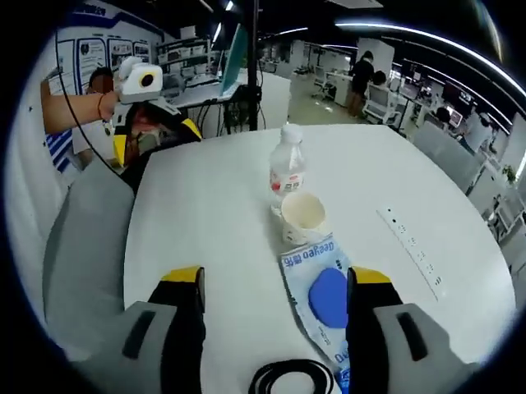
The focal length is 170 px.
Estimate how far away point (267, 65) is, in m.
3.698
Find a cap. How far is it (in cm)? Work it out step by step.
Location: (291, 131)
Edge pixels: (281, 133), (302, 133)
Apparent size = 302 - 281 = 21 px
Actual size ~ 2.9 cm
Depth = focal length * actual size / apparent size = 170 * 2.9 / 21 = 23.5 cm
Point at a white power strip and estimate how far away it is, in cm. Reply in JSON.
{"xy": [393, 221], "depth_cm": 33.2}
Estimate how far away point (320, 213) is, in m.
0.249
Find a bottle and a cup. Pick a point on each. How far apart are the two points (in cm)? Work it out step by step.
Bottle: pixel (288, 162), depth ~ 25.1 cm
Cup: pixel (306, 209), depth ~ 26.0 cm
Gap across the image ~ 7.7 cm
Depth gap = 26.0 - 25.1 = 0.9 cm
Distance = sqrt(gap across the image**2 + depth gap**2) = sqrt(7.7**2 + 0.9**2) = 7.8 cm
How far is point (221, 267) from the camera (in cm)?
25.9
